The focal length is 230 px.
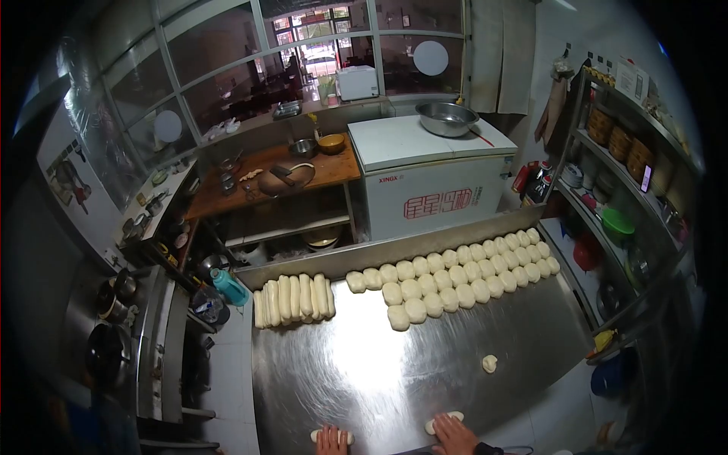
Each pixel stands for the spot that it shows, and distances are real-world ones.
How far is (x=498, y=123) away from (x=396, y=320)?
231.3cm

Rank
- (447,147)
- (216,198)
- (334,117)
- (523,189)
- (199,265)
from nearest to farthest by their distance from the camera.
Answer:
(447,147) < (216,198) < (334,117) < (199,265) < (523,189)

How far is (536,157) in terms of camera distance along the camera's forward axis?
187.2cm

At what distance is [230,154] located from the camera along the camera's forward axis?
4.981ft

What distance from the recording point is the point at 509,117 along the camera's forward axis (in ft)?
5.921

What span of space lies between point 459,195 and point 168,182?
7.245 ft

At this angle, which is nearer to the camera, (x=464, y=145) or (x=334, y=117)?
(x=464, y=145)

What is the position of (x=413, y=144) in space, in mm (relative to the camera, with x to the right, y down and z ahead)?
(333, -515, 1258)

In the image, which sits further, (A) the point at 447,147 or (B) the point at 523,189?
(B) the point at 523,189

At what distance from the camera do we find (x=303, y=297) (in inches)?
26.87

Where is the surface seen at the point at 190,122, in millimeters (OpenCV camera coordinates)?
(-1287, -860, 1310)

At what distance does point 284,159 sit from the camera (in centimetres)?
137.5

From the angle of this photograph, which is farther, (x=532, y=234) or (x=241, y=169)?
(x=241, y=169)

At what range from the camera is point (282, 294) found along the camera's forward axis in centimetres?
67.4

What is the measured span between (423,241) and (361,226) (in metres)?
1.195

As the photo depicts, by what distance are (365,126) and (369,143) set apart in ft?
0.779

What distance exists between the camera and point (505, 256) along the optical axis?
73.9 cm

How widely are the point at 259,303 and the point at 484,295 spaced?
753 millimetres

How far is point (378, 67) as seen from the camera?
1.325 meters

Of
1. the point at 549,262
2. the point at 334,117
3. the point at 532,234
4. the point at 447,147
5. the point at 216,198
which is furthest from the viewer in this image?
the point at 334,117

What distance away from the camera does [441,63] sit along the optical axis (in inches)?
52.38

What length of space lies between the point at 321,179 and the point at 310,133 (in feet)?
1.651

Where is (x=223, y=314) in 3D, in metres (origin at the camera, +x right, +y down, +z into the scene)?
(-1.017, 0.623, 1.496)
